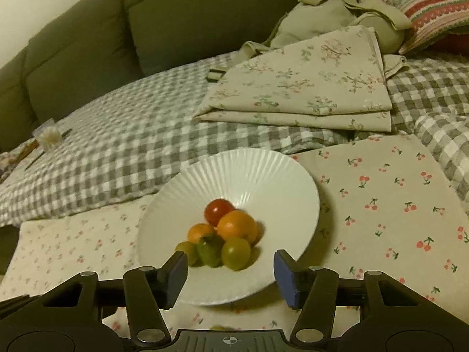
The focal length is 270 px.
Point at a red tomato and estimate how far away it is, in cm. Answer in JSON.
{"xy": [217, 208], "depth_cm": 30.6}
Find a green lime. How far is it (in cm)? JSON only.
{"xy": [235, 254], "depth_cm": 25.4}
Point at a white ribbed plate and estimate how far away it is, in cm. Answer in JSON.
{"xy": [265, 183], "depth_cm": 32.7}
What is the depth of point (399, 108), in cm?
32.0
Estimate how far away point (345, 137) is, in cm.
35.2
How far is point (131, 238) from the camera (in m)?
0.369
